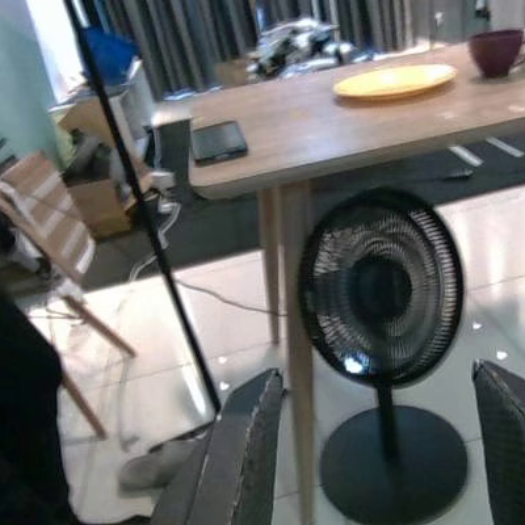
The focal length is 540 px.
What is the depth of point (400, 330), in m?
0.838
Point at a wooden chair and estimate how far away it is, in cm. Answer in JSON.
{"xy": [54, 250], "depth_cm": 111.2}
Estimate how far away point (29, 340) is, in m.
0.808
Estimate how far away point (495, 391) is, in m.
0.100
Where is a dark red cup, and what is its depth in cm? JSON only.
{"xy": [499, 51], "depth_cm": 84.8}
